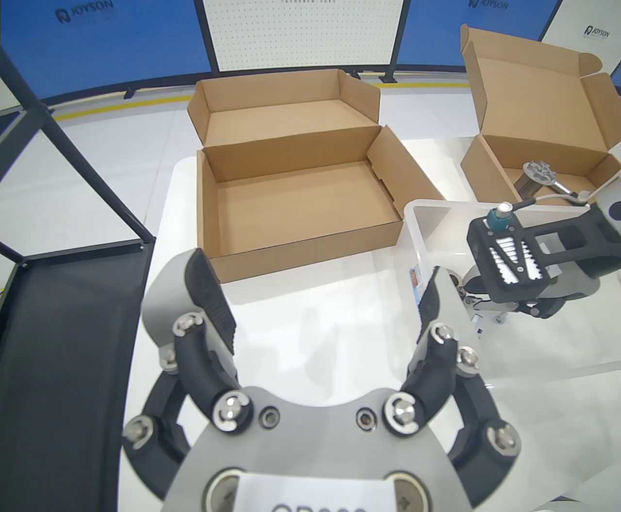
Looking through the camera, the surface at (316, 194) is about 0.41 m away.
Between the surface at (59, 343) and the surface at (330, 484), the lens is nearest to the surface at (330, 484).
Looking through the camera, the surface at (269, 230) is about 0.37 m away.
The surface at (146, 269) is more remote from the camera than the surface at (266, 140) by 0.06 m.
